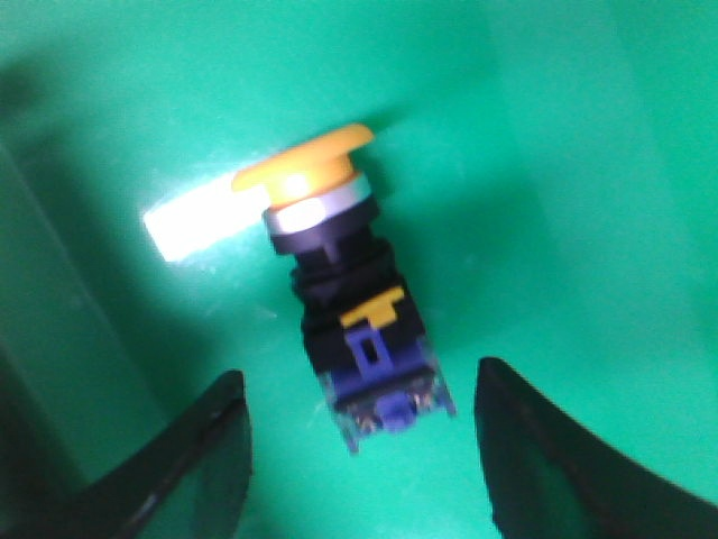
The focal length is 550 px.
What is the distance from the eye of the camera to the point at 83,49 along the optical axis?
153mm

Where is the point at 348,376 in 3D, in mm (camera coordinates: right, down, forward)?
(-2, 29, 135)

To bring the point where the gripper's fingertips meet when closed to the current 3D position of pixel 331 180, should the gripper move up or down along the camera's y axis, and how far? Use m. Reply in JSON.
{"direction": "up", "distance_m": 0.050}

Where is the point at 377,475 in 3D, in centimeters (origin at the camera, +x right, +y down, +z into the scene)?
(0.7, 7.1, 18.0)

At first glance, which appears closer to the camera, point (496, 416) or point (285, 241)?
point (496, 416)

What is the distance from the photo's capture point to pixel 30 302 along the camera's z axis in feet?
0.523

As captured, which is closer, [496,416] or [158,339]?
[496,416]

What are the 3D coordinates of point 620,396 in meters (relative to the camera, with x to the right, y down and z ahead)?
(0.085, 0.045, 0.178)

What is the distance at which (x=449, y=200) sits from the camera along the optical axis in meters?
0.163

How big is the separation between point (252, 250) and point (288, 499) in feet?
0.271

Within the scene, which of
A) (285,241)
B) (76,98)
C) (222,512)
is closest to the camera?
(222,512)

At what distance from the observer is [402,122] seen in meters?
0.157

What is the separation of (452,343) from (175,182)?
0.096 metres

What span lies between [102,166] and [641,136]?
0.512ft

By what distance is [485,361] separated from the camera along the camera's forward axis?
11.4 centimetres

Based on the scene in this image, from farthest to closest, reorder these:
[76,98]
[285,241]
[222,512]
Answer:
[76,98]
[285,241]
[222,512]

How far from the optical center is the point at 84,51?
0.153m

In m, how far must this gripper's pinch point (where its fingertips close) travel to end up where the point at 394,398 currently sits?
0.022

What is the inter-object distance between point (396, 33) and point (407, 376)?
92 mm

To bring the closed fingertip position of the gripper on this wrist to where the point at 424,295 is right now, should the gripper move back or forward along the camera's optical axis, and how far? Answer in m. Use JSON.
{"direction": "forward", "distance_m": 0.051}

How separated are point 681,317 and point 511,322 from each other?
5.4 cm

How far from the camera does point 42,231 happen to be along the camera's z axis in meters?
0.161

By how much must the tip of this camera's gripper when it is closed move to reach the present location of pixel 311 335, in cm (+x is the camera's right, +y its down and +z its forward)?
(-1.4, -1.3, 1.8)

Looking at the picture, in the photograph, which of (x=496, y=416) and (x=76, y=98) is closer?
(x=496, y=416)

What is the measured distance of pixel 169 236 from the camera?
0.163m

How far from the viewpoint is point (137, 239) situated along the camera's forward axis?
163mm
